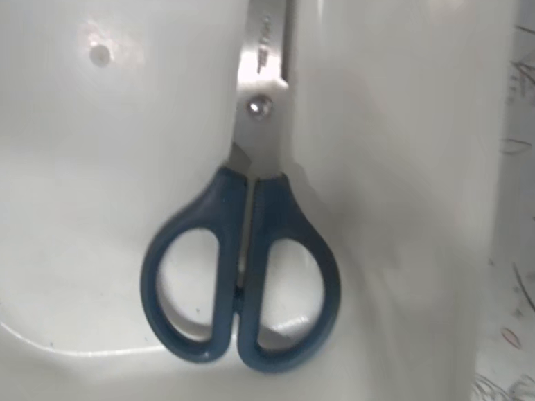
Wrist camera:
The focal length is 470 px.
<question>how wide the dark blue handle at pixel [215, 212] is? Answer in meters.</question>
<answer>0.031 metres</answer>
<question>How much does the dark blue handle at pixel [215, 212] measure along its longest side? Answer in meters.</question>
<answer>0.051 metres</answer>
